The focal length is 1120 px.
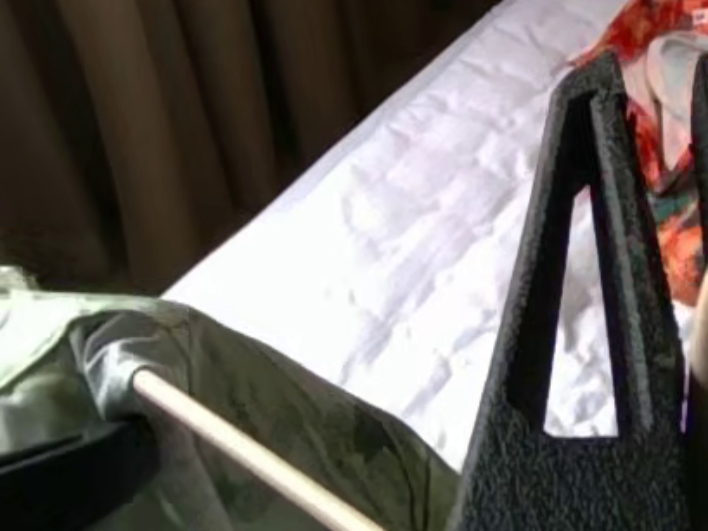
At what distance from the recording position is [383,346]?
1000mm

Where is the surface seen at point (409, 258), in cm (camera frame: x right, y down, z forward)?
(5.6, -0.8, 106.3)

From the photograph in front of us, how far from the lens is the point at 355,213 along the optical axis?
1.11 metres

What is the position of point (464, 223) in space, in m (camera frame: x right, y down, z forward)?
(0.110, -0.040, 1.083)

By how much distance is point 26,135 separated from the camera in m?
1.91

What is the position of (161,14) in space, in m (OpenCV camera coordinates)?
(-0.281, -0.381, 1.735)

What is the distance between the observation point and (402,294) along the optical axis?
1035 mm

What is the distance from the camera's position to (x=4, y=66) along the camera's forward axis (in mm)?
1840

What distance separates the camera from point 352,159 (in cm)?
116.9

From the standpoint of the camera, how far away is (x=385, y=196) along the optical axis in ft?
3.68

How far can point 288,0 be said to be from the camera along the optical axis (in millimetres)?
1836

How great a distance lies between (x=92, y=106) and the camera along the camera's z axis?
76.88 inches
